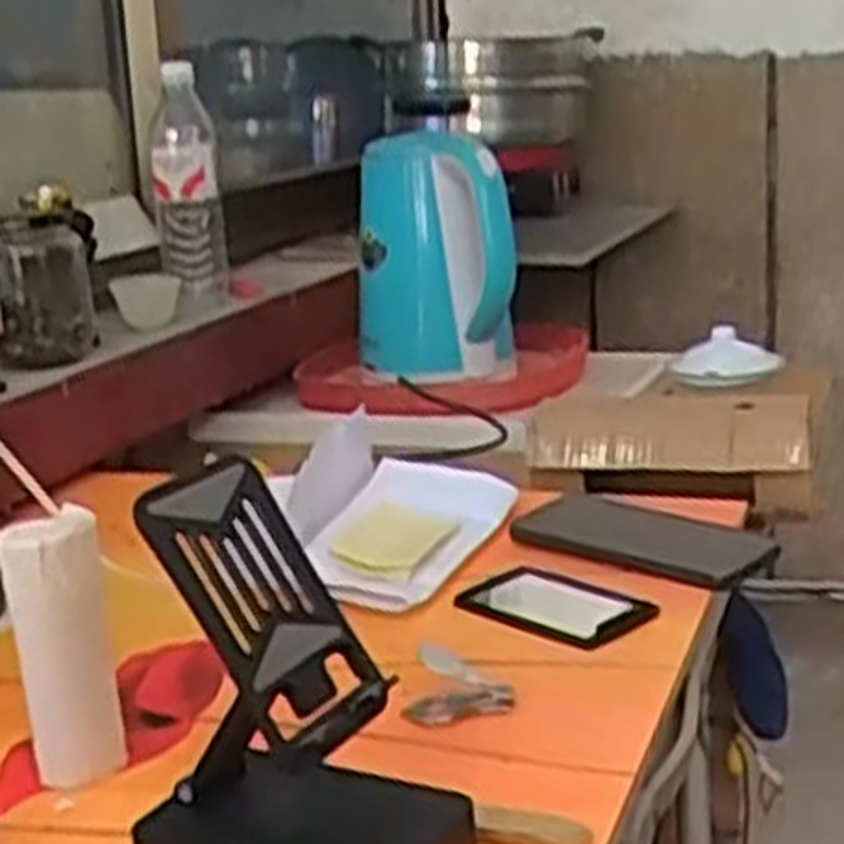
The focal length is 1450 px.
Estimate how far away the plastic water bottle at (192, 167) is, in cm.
135.9
